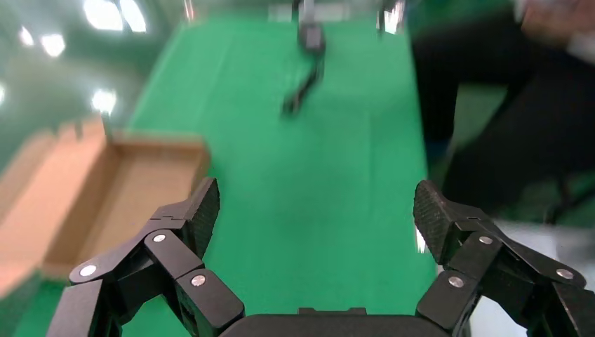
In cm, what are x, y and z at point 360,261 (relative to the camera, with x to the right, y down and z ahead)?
(8.9, 12.8, 43.5)

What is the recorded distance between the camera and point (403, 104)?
0.558m

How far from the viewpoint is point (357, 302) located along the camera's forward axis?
1.347 ft

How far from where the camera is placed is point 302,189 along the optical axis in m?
0.487

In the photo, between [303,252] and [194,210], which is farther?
[303,252]

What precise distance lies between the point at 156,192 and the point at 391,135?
40.1cm

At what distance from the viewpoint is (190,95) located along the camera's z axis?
1.907 feet

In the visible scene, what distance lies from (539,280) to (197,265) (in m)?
0.104

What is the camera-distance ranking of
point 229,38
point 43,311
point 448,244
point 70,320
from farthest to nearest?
1. point 229,38
2. point 43,311
3. point 448,244
4. point 70,320

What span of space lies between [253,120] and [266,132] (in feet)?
0.117

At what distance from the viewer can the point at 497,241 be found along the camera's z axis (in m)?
0.103

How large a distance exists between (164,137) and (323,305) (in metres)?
0.370

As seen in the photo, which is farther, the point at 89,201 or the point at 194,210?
the point at 89,201

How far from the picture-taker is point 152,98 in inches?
22.72

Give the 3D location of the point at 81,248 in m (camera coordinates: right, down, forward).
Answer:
(-0.323, 0.113, 0.449)

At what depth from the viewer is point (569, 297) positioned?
8.3 centimetres

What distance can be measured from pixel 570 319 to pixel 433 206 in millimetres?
63

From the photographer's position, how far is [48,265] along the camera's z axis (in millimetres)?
415

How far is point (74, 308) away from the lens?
0.251 ft

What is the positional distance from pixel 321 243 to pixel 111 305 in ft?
1.228

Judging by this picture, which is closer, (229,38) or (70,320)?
(70,320)

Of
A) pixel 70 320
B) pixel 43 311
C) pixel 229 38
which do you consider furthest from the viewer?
pixel 229 38

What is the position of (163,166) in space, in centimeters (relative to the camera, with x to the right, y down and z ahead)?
(-22.4, -1.0, 50.5)
